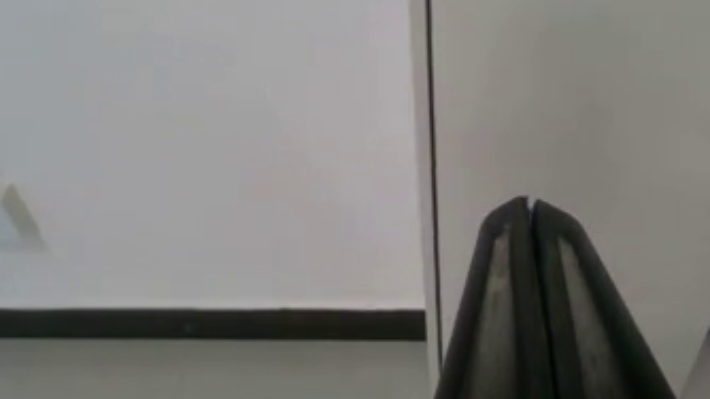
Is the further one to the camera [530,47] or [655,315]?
[655,315]

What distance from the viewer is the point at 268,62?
805 mm

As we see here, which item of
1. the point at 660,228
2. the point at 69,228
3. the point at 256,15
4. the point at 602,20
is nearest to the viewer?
the point at 602,20

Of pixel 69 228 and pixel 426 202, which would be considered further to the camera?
pixel 69 228

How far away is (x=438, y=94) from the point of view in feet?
1.47

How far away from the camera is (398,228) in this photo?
3.114 feet

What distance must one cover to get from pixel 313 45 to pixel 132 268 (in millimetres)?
473

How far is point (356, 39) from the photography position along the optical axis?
2.523 feet

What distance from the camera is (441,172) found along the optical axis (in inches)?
19.34

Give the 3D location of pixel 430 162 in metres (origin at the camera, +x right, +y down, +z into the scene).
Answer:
(0.053, -0.026, 0.483)

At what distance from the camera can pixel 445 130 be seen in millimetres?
465

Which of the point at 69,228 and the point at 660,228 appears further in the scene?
the point at 69,228

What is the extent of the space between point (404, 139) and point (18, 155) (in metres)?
0.48

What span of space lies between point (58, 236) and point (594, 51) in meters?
0.84

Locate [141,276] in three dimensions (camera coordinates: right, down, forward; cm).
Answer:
(-30.5, 11.5, 107.7)

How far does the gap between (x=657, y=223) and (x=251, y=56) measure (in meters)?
0.48

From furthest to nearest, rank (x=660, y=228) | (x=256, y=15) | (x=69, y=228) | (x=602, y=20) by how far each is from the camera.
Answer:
1. (x=69, y=228)
2. (x=256, y=15)
3. (x=660, y=228)
4. (x=602, y=20)

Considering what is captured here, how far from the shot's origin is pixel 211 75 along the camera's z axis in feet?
2.71

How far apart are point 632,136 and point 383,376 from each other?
69.7cm

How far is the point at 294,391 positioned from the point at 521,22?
2.595 feet

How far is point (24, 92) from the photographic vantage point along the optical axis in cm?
87.8

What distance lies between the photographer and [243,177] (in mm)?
920

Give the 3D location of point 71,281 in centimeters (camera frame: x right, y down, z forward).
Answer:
(-40.9, 12.3, 110.1)
